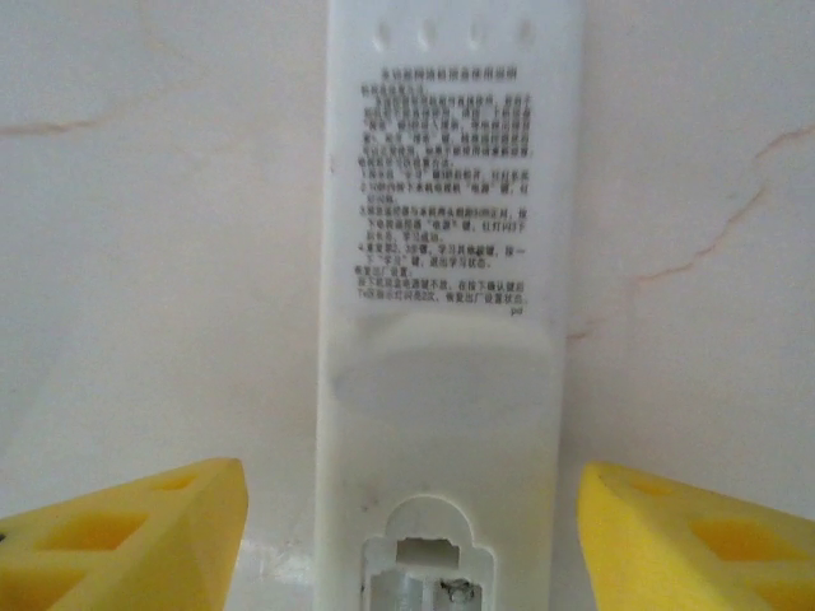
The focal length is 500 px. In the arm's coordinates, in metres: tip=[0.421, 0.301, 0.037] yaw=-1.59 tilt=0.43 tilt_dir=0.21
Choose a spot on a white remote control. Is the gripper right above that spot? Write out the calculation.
White remote control: pixel (439, 255)
Where the gripper would land: (415, 473)
Gap right in the picture ~ 0.005 m
Gap up in the picture ~ 0.043 m
Picture right, in the arm's axes = (cos(yaw), sin(yaw)) = (cos(-1.59), sin(-1.59)) = (-0.019, -1.000)
Picture up, in the arm's axes = (-sin(yaw), cos(yaw)) = (1.000, -0.019)
Move = gap right * picture right + gap up * picture up = 0.005 * (-0.019, -1.000) + 0.043 * (1.000, -0.019) = (0.043, -0.006) m
Target = tip + move = (0.421, 0.301) + (0.043, -0.006) = (0.464, 0.295) m
Length of the move = sqrt(0.043**2 + (-0.006)**2) = 0.043 m
Lined up (within 0.02 m)? 0.043 >= 0.02, so no
